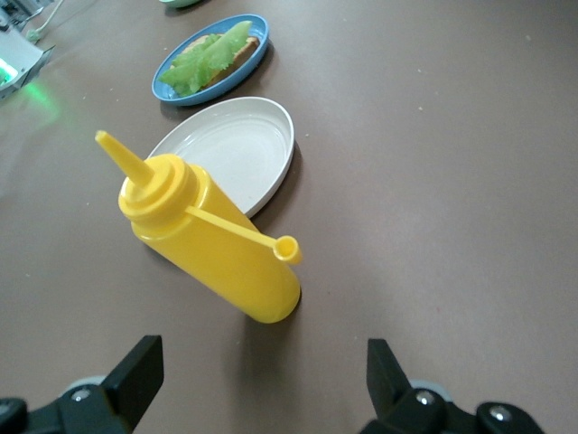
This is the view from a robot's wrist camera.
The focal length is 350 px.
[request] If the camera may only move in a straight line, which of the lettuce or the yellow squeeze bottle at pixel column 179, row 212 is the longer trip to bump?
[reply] the lettuce
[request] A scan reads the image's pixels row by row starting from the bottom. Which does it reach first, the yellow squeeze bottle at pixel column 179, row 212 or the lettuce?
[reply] the yellow squeeze bottle
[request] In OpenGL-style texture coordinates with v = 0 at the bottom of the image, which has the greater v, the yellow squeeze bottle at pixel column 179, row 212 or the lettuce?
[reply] the lettuce
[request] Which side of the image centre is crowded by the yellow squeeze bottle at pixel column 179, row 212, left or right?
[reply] left
